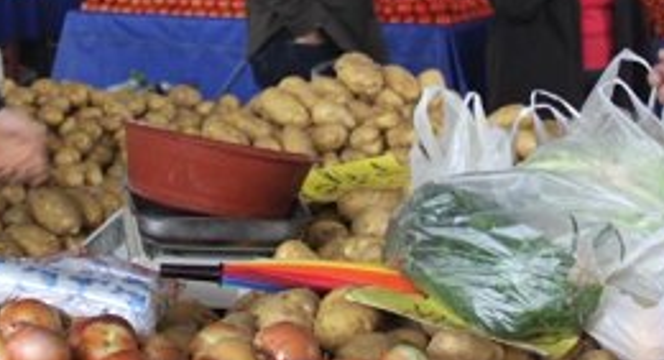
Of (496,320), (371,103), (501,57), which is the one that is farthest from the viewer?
(501,57)

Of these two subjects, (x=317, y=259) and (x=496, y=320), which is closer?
(x=496, y=320)

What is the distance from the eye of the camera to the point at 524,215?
2188mm

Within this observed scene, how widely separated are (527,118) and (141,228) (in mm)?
928

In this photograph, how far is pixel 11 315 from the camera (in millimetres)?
1780

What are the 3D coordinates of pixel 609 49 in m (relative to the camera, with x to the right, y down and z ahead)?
(0.94, -0.45, 5.24)

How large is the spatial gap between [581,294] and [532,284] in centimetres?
7

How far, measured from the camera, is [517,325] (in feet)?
6.70

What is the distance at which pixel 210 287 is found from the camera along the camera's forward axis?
2315 millimetres

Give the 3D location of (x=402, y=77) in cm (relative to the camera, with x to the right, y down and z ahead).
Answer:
(18, -27, 396)

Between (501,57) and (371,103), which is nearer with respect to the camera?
(371,103)

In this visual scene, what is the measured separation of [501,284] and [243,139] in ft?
5.48

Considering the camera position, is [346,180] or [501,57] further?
[501,57]

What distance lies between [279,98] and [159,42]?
4765mm

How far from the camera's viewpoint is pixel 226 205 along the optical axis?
2508mm

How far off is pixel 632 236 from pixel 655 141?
0.26 metres

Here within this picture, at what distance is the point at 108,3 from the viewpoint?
28.8ft

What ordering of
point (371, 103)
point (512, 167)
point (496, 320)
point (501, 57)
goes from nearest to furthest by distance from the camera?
point (496, 320) < point (512, 167) < point (371, 103) < point (501, 57)

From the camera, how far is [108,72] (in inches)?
344

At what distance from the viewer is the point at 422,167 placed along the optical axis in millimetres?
2517

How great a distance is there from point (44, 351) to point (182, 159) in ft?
2.71

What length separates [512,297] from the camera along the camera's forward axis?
205 cm

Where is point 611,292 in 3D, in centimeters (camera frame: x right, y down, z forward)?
(38, 15, 214)
